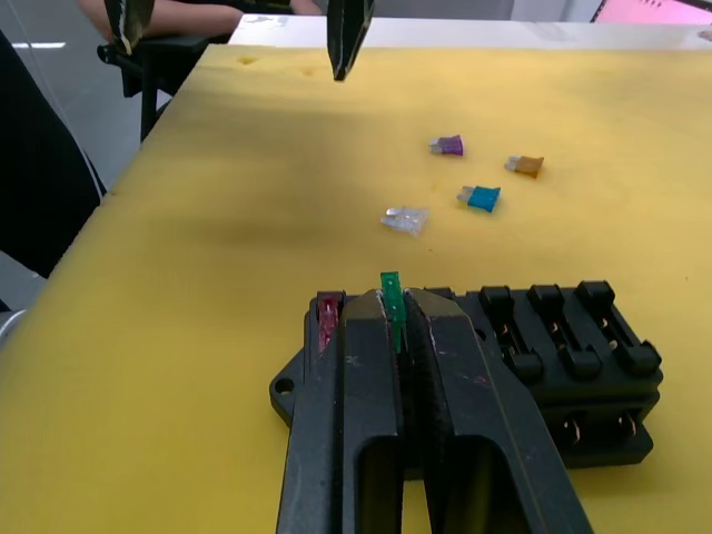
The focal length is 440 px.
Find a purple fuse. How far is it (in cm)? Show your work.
Location: (447, 145)
Edges: (429, 145), (462, 145)
Size in pixels = 462 - 429 = 33 px
Real size ~ 1.9 cm
Distance = focal length * real size / size in pixels = 440 * 1.9 / 33 = 25.3 cm
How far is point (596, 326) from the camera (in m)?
0.13
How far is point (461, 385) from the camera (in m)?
0.07
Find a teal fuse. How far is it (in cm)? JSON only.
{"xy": [482, 198], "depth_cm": 21.5}
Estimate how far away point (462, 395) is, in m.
0.06
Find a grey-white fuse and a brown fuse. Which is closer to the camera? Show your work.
Grey-white fuse: pixel (404, 218), depth ~ 20.5 cm
Brown fuse: pixel (523, 166), depth ~ 24.3 cm
Compare the depths: 20.5 < 24.3
Closer: grey-white fuse
